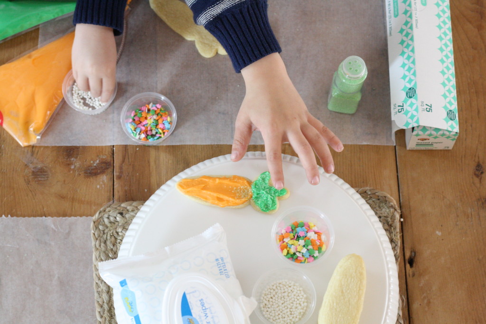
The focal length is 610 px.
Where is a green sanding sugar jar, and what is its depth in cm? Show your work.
Pixel: (347, 85)
Edges: (339, 112), (357, 56)
Size in the image = sqrt((357 - 339)**2 + (112 - 56)**2) = 59 px
Physical size ~ 6.3 cm
Depth = focal length * physical size / size in the image = 610 * 6.3 / 59 = 65.1 cm
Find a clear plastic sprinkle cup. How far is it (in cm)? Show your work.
Pixel: (304, 218)
Edges: (272, 226), (332, 244)
Size in the image = sqrt((332 - 272)**2 + (244 - 226)**2) = 63 px
Physical size ~ 6.1 cm
Depth = focal length * physical size / size in the image = 610 * 6.1 / 63 = 59.1 cm
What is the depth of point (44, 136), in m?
0.696
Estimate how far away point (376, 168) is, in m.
0.683
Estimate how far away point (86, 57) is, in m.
0.665
